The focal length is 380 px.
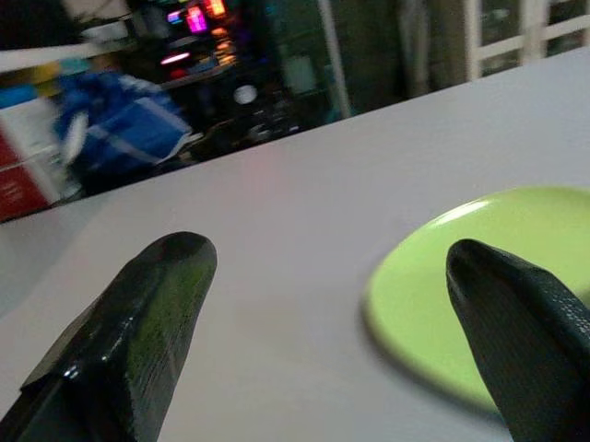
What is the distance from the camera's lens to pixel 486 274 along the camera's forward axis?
80mm

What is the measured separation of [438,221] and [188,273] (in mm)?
280

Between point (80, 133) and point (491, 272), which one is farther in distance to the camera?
point (80, 133)

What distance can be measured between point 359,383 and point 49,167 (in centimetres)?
83.8

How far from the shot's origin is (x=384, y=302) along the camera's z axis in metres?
0.26

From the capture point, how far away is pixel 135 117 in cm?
83.8

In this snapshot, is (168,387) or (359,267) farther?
(359,267)

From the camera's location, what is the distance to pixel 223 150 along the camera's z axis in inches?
37.89

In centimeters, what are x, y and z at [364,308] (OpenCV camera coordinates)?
(4.7, 6.4, 26.8)

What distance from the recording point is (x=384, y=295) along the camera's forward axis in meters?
0.26

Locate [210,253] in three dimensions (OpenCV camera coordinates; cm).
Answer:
(-2.3, 0.9, 9.9)

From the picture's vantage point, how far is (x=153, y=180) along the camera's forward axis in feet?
2.43

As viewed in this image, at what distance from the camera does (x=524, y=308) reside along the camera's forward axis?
0.224 ft

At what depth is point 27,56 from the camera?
817mm

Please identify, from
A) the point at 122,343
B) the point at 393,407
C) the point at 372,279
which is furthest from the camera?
the point at 372,279

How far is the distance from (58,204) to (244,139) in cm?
47.2

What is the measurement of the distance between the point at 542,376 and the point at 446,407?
149mm
